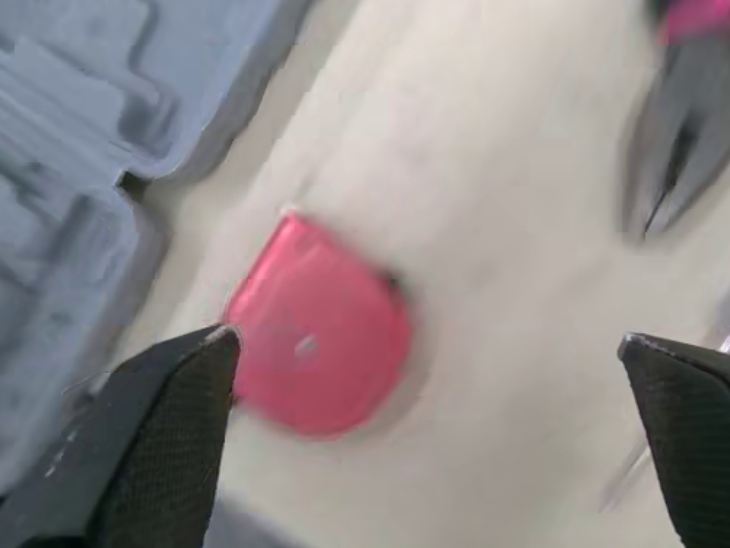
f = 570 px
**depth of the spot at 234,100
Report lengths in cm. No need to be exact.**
19 cm

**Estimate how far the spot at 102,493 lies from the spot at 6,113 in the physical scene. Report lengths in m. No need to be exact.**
0.20 m

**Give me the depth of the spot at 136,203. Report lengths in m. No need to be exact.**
0.20 m

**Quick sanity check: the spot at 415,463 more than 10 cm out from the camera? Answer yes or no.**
yes

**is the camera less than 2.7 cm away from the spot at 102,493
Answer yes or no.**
no

